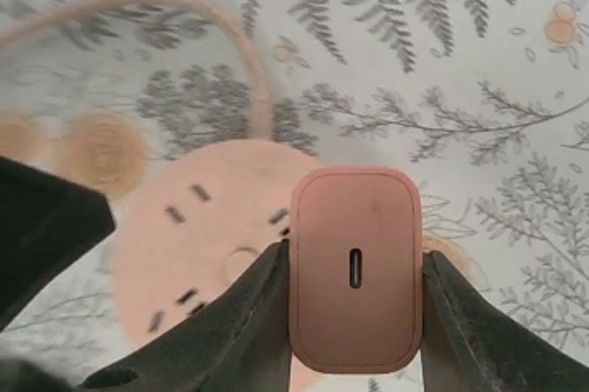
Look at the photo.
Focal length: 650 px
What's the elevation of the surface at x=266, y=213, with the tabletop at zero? 29 mm
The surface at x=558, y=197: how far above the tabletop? 0 mm
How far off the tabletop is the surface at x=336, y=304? 145 mm
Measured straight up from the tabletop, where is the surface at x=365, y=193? 144 mm
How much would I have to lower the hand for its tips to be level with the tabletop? 127 mm
